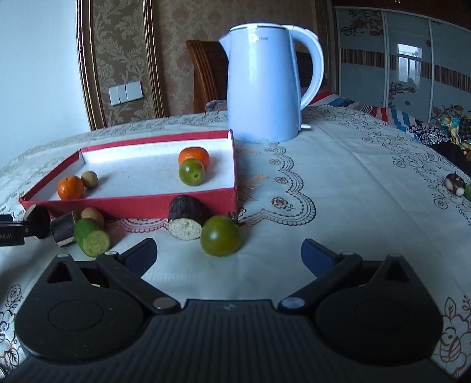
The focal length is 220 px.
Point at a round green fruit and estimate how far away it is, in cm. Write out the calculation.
Pixel: (221, 235)
Edge pixels: (220, 215), (220, 257)
Size in the image = 257 - 215 = 42 px
Real size ≈ 3.4 cm
Distance = focal length * real size / size in the image = 220 * 3.4 / 42 = 17.8 cm
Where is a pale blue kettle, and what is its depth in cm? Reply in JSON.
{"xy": [265, 88], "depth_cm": 36.8}
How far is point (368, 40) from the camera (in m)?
2.26
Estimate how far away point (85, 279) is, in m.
0.06
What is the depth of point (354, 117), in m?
0.58
